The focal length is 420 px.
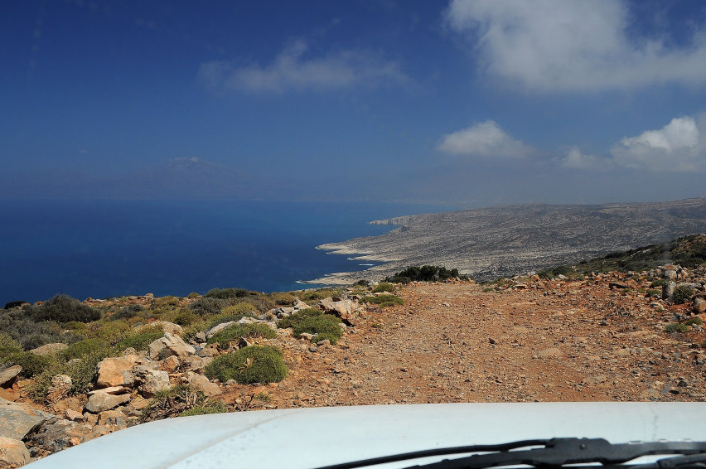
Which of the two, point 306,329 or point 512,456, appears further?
point 306,329

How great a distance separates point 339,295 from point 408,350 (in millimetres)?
6576

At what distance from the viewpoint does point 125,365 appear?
6.94 metres

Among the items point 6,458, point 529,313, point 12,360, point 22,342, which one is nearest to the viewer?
point 6,458

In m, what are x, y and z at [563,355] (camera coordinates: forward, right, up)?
(7.91, 4.02, -2.33)

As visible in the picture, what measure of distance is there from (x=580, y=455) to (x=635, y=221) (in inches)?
3376

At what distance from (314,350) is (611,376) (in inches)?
214

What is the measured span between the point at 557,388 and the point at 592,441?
5369mm

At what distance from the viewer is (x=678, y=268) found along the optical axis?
48.0 ft

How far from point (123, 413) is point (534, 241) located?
271 ft

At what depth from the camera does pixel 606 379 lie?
6.53m

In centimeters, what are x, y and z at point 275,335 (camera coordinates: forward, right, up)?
(938, -176, -230)

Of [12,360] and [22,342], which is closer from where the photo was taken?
[12,360]

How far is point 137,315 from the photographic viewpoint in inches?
645

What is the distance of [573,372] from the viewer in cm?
703

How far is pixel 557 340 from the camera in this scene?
355 inches

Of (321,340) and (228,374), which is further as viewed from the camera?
(321,340)

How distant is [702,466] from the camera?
150cm

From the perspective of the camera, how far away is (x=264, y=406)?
19.7 ft

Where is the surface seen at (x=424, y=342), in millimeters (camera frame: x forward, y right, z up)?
(9528, 1644, -2505)

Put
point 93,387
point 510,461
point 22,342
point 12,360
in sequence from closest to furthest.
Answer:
point 510,461 → point 93,387 → point 12,360 → point 22,342

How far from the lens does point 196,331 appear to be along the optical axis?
10507 mm

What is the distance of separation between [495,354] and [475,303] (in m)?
5.94
